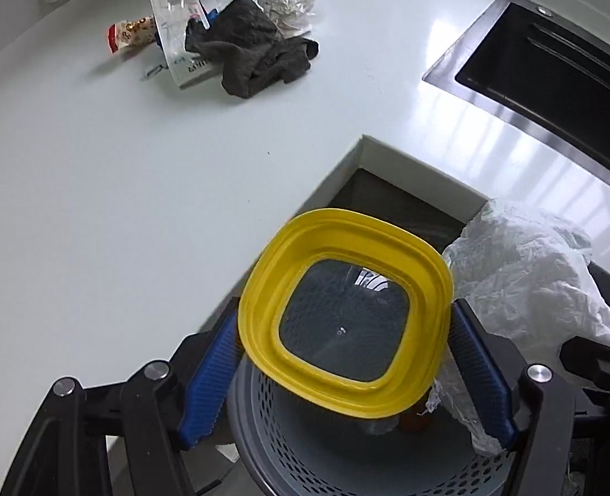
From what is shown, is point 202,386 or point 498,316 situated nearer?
point 202,386

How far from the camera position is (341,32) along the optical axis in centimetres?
30.9

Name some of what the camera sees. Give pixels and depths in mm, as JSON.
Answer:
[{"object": "dark cloth", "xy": [252, 58], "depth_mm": 247}, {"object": "paper", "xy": [527, 287], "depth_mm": 143}, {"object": "white counter", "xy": [96, 174], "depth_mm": 230}, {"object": "black sink", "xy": [600, 108], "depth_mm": 413}, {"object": "grey perforated bin", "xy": [377, 483], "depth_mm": 284}, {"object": "snack wrapper", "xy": [129, 35], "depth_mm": 281}]

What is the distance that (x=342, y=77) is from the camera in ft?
0.884

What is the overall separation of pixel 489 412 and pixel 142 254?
0.197 meters

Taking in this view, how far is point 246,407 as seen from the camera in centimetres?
22.2

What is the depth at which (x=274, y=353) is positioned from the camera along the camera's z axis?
11.0 centimetres

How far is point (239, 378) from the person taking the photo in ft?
0.747

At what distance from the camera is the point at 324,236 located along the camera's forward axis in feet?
0.448

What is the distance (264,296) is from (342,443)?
30.8cm

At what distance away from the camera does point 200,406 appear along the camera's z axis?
8.0 centimetres

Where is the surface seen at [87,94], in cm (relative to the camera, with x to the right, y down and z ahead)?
(-23.5, -15.0, 28.2)

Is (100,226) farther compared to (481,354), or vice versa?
(100,226)

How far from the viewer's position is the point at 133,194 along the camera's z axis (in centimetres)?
21.9

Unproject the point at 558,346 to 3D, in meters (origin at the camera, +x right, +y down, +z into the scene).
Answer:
(0.117, 0.051, 0.125)

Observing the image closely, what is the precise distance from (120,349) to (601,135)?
768 millimetres

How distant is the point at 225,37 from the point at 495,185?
0.821 feet

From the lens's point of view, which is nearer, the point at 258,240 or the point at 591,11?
the point at 258,240
